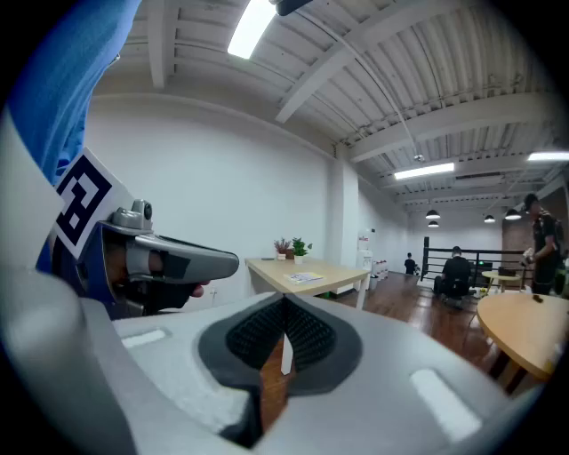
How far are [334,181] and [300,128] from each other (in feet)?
3.79

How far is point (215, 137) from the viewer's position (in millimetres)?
1381

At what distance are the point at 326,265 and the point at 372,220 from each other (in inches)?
111.65

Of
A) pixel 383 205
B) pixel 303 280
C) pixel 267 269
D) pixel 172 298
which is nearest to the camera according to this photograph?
pixel 172 298

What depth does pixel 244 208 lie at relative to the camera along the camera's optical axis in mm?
1587

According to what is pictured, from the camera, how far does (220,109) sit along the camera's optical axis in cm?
133.8

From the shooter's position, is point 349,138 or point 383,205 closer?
point 349,138

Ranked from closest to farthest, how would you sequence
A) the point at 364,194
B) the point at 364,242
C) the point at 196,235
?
the point at 196,235, the point at 364,242, the point at 364,194

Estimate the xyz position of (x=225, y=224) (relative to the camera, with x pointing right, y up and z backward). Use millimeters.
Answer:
(-705, 27, -1465)

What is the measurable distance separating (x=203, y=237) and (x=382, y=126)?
323.3 cm

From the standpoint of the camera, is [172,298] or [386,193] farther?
[386,193]

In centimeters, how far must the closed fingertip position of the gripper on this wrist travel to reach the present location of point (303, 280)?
82.5

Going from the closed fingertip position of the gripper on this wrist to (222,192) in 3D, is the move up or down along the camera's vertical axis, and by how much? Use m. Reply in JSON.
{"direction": "up", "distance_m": 0.454}

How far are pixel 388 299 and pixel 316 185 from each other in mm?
2520

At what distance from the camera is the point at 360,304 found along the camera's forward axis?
47.64 inches

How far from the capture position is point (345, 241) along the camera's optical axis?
2.25m

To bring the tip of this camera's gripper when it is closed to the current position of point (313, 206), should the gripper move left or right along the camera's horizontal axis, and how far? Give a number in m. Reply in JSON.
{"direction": "right", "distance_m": 0.453}

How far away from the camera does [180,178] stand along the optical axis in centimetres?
120.3

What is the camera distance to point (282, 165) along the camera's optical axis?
1.89 metres

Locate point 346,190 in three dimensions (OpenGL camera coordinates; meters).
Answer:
(1.103, 0.668, -2.315)

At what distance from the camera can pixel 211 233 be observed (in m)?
1.38

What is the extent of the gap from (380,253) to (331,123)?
12.892 ft

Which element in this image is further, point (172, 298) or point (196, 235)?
point (196, 235)

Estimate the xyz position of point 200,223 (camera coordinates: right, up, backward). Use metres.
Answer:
(-0.943, 0.035, -1.322)

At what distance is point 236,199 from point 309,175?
4.247 feet

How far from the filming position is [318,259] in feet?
5.93

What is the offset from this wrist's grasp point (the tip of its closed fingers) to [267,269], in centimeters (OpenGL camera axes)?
(-16.0, -31.7, -100.7)
